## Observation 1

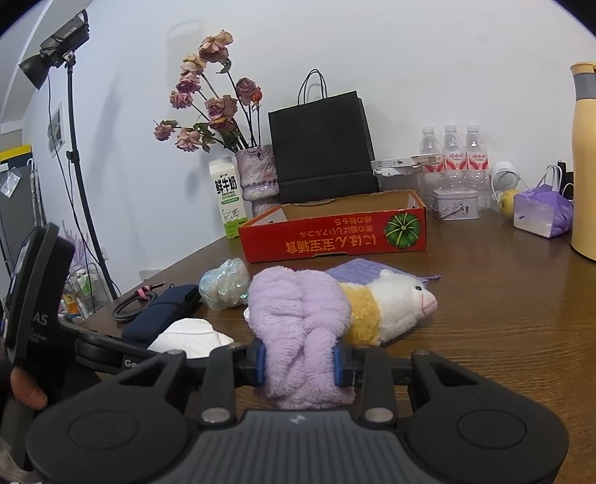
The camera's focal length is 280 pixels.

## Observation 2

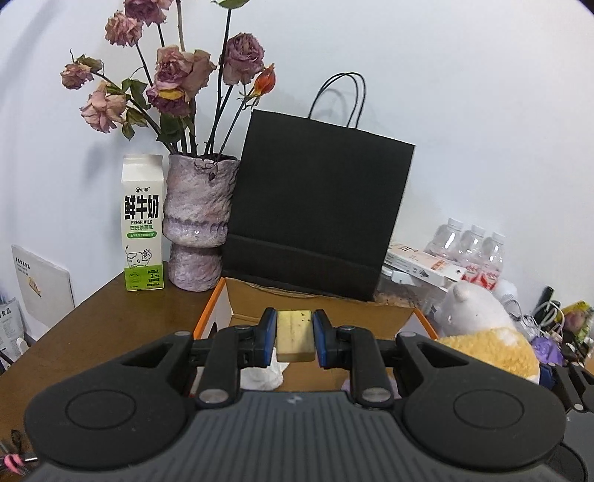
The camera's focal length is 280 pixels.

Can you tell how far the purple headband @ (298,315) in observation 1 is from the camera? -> 12.8 cm
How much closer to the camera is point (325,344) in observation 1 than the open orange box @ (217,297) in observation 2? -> 25.7 cm
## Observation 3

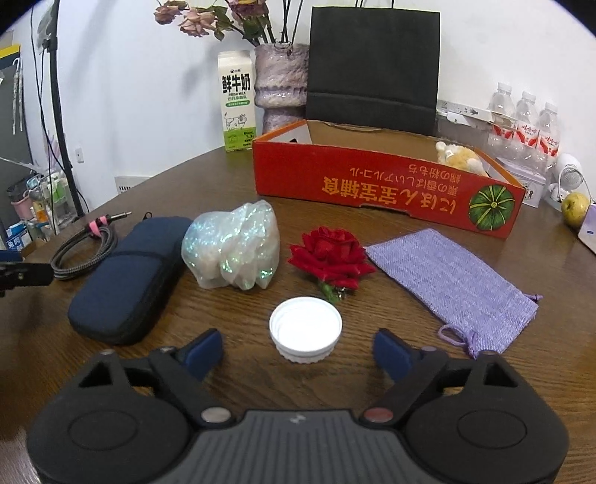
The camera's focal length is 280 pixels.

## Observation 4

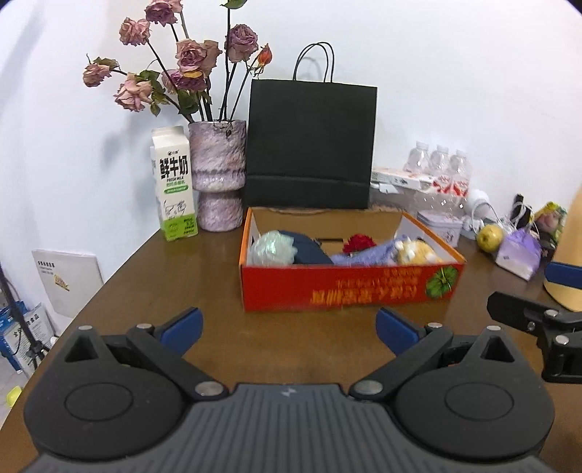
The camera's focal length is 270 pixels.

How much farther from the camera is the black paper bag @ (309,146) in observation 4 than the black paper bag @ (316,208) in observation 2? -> 9.9 cm
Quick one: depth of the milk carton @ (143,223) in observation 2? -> 40.5 cm
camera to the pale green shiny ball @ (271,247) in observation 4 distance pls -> 35.6 cm
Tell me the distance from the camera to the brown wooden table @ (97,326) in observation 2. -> 32.7 cm
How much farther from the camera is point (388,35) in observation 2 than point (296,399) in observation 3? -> 26.5 cm
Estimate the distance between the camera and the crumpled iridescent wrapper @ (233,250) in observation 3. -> 16.7 cm
